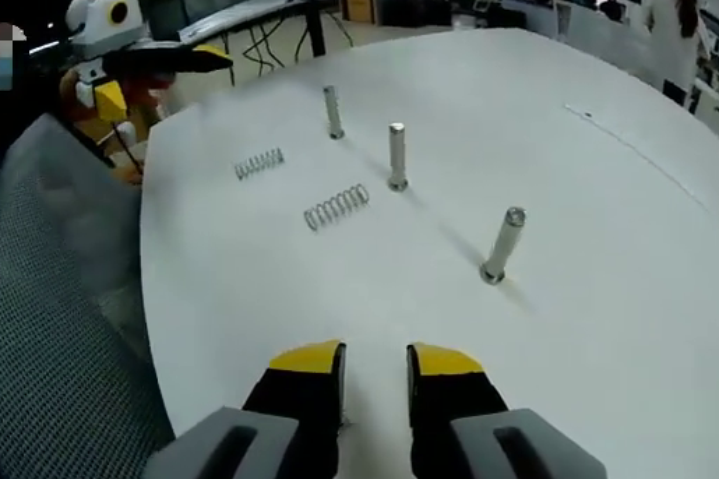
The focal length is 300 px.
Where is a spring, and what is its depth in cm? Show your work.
Position in the image: (351, 200)
Opposite edges: (306, 223), (367, 191)
Size in the image = √((367 - 306)² + (223 - 191)²) = 69 px
Actual size ≈ 5.7 cm
Depth = focal length · actual size / size in the image = 300 · 5.7 / 69 = 24.8 cm
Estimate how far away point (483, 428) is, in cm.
5.2
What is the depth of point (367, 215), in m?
0.23
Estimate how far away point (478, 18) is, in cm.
404.8
